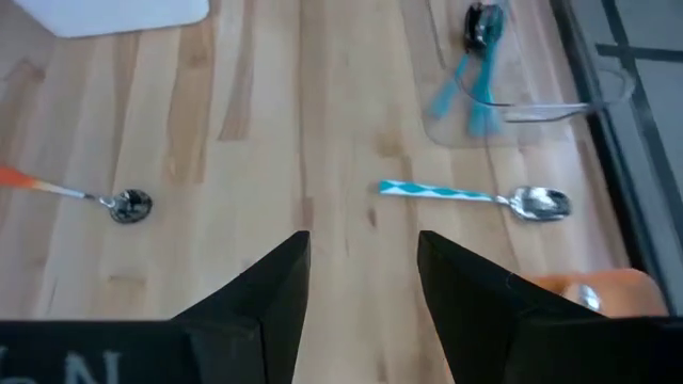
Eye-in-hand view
For point (343, 19) versus point (158, 150), the deeper object is point (343, 19).
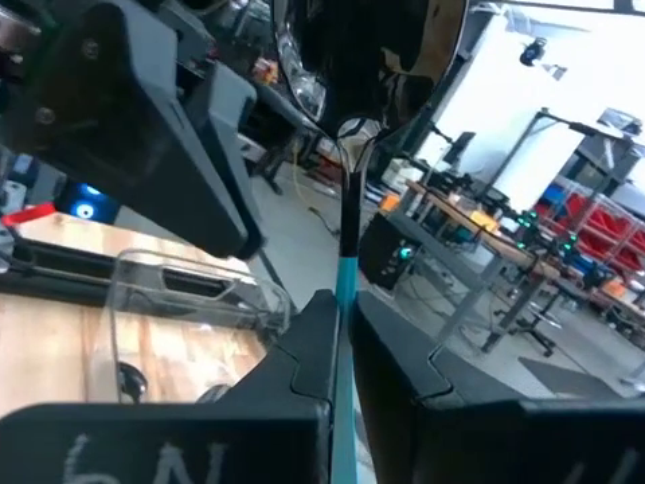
For point (422, 378) versus point (582, 94), the deeper object is point (582, 94).
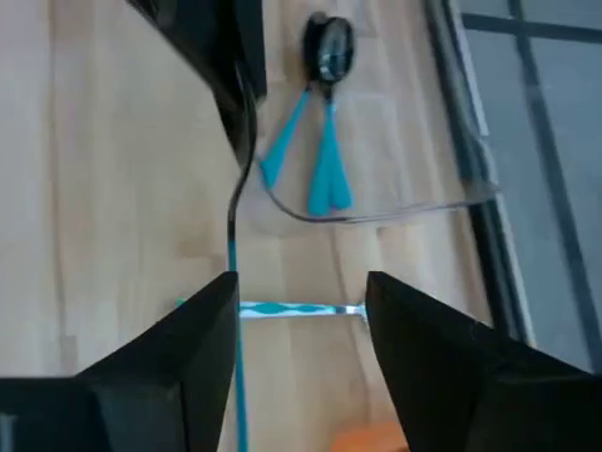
For point (309, 92) versus point (596, 265), the deeper object is point (596, 265).
